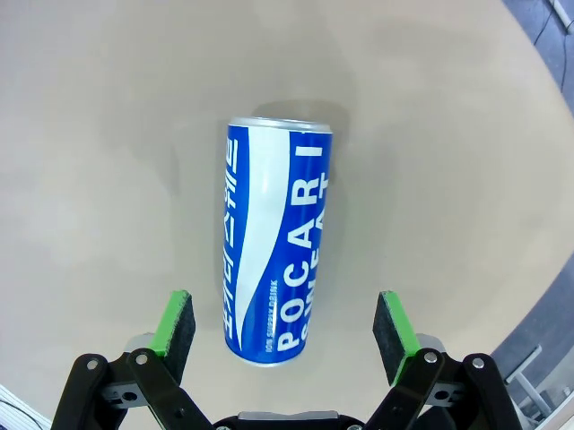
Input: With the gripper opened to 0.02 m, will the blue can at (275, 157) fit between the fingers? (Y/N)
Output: N.
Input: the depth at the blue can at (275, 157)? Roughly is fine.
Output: Somewhere near 14 cm.
